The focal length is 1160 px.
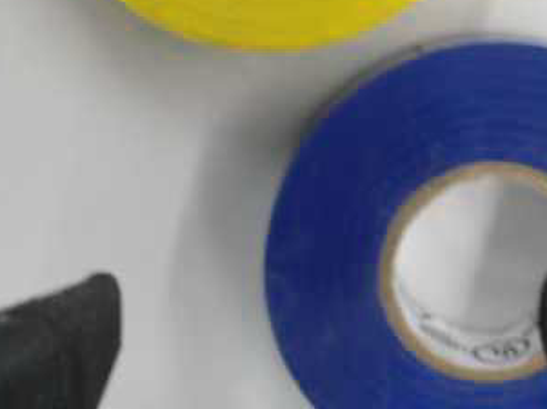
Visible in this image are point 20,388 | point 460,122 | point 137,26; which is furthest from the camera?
point 137,26

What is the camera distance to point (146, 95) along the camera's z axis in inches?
8.06

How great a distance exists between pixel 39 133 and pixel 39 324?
3.01 inches

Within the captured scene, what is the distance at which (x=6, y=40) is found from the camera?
20.4cm

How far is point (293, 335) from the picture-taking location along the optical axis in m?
0.19

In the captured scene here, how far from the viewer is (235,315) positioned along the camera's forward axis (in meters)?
0.21

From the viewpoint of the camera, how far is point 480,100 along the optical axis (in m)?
0.18

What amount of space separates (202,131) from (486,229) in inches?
2.09

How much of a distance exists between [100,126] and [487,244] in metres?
0.07

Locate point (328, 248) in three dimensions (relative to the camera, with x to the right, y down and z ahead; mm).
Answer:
(9, 7, 186)

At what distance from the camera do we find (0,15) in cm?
20.3

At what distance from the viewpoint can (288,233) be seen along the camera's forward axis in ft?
0.61

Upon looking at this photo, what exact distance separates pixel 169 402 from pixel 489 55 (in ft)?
0.28

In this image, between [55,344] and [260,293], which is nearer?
[55,344]

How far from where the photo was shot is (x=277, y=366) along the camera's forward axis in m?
0.21

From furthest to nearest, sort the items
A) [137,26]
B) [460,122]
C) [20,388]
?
[137,26] > [460,122] > [20,388]

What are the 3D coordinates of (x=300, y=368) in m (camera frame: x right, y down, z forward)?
(0.004, 0.027, 0.189)

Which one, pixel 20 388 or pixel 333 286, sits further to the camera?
pixel 333 286

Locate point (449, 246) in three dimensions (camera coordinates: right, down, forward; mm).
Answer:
(31, 7, 205)

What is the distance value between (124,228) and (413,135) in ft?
0.19

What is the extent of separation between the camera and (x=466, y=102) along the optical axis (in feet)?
0.59
